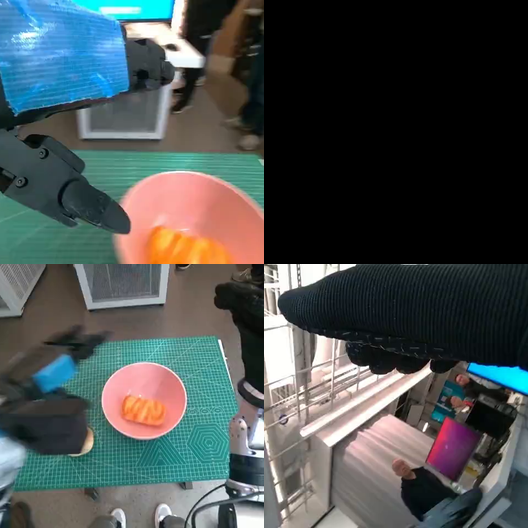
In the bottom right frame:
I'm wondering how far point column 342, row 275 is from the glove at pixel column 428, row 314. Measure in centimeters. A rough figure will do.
3 centimetres
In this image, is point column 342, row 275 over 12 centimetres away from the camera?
nope
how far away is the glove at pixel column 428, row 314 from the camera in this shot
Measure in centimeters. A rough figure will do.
6 centimetres
